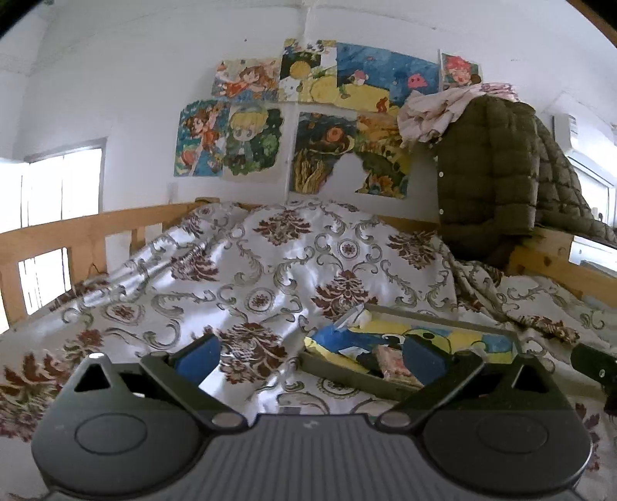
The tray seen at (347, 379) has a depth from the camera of 0.390 meters.
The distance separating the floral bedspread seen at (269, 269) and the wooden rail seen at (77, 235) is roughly 0.452 meters.
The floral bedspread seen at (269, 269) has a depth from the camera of 0.682 meters.
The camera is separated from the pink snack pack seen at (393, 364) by 0.369 meters.
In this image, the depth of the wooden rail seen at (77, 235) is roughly 0.424 meters.
